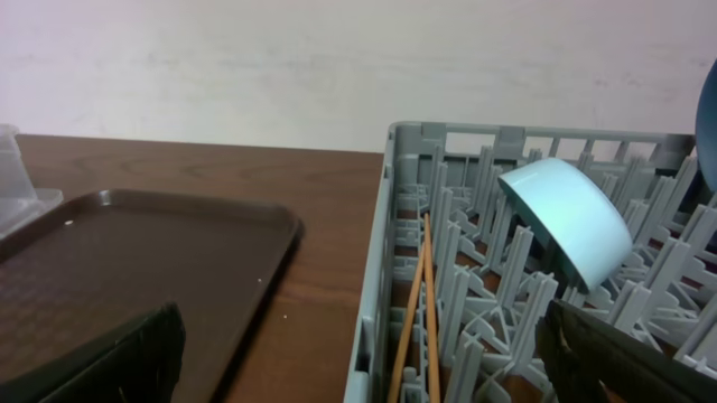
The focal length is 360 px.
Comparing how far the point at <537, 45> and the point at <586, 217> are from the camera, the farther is the point at <537, 45>.
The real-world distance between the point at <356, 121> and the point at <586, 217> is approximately 40.8 centimetres.
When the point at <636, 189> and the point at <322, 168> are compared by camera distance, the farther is the point at <322, 168>.
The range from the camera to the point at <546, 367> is 9.1 centimetres.
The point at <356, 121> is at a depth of 60.4 centimetres.
